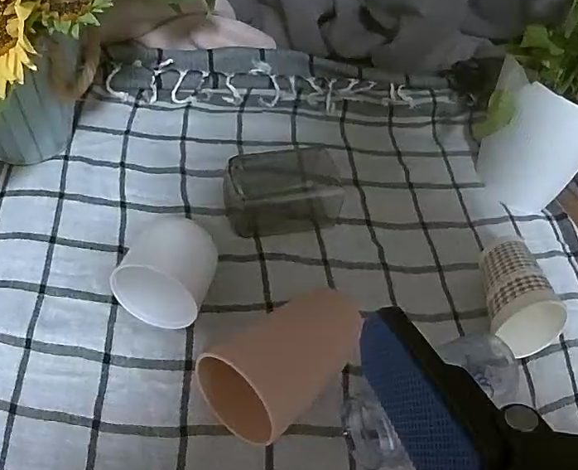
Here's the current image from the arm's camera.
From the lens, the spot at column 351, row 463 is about 13 inches away.
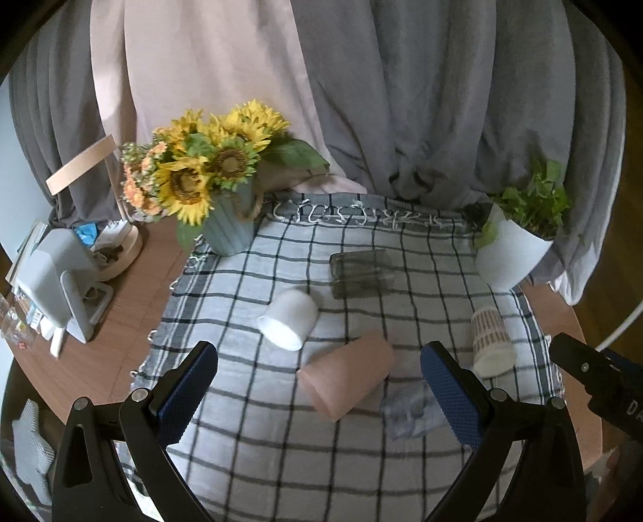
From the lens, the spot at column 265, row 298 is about 16 inches away.
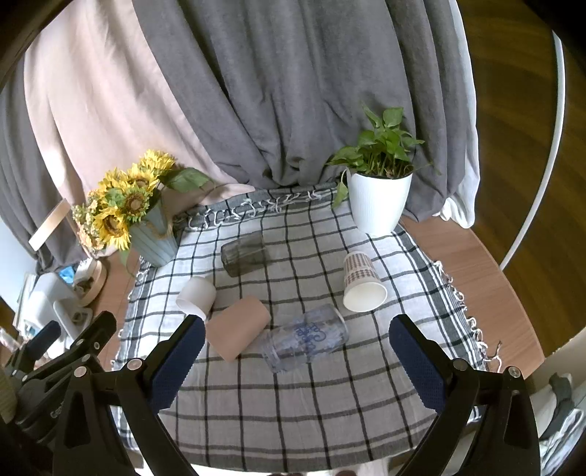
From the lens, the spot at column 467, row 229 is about 19 inches away.
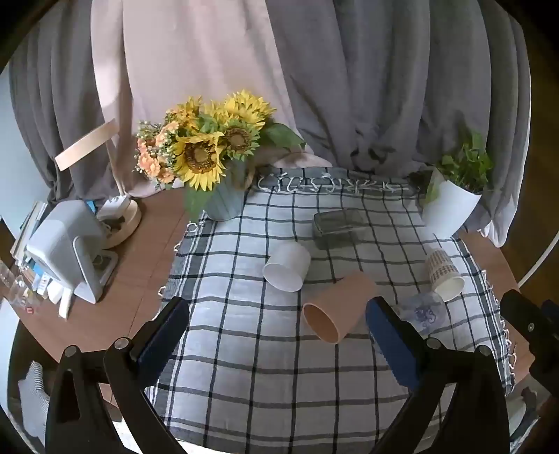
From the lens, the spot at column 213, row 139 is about 11 inches away.
